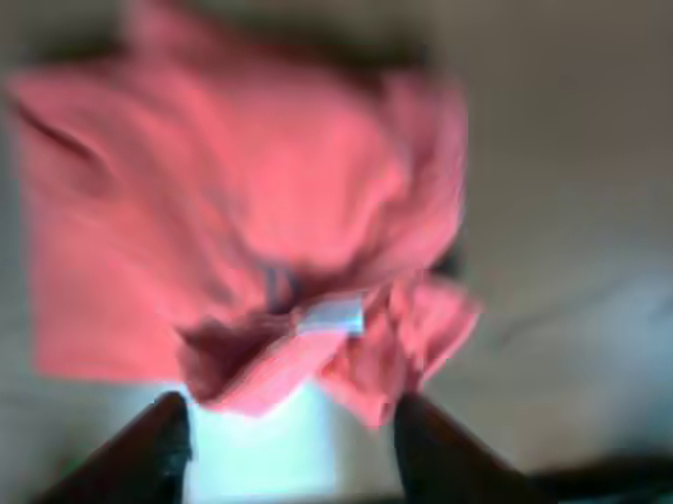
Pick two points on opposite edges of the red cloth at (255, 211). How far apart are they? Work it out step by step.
Real span ≈ 21.5 cm
Endpoints: (23, 190), (455, 230)
Span in the image = √((455 - 23)² + (230 - 190)²) = 434 px
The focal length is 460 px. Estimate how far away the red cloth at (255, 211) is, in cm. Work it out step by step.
Depth = focal length × real span / span in the image = 460 × 21.5 / 434 = 22.8 cm
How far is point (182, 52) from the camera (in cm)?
21.1
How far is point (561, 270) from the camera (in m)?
0.33
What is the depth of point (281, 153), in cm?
21.7
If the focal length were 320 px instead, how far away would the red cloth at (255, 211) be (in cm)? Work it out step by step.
Depth = focal length × real span / span in the image = 320 × 21.5 / 434 = 15.9 cm
